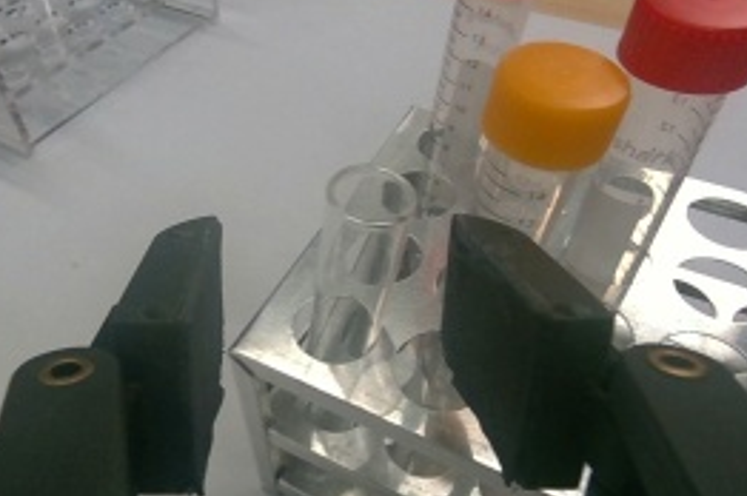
Question: How long is the orange-capped tube at pixel [560, 86] in reality in centimeters? Round it. Just the number.
Answer: 3

